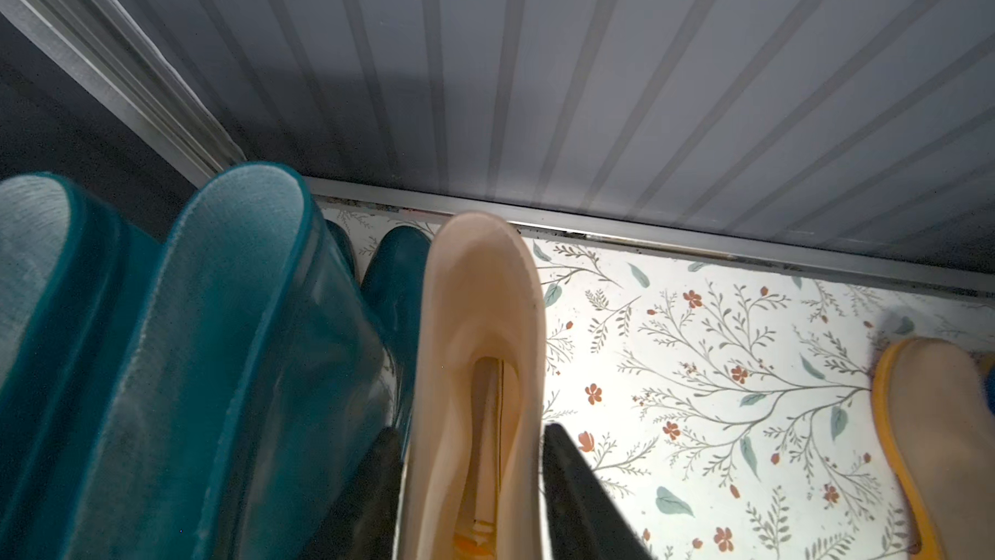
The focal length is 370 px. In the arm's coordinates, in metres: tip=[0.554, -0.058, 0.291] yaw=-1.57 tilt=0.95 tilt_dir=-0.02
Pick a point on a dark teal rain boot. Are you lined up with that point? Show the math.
Dark teal rain boot: at (46, 262)
Where the gripper would land, going straight down: (458, 438)
Offset right in the image ≈ -0.124 m
Offset up in the image ≈ 0.043 m
Image right, in the arm's axes = (cos(yaw), sin(yaw)) = (cos(-1.57), sin(-1.57)) = (0.001, -1.000)
Image up, in the arm's axes = (-sin(yaw), cos(yaw)) = (1.000, 0.001)
Move = offset right · image right + offset up · image up = -0.124 · (0.001, -1.000) + 0.043 · (1.000, 0.001) = (0.043, 0.124) m
New position = tip + move = (0.554, -0.058) + (0.043, 0.124) = (0.597, 0.066) m
Distance to move = √(0.043² + 0.124²) = 0.131 m
Lined up (within 0.02 m)? 0.131 ≥ 0.02, so no
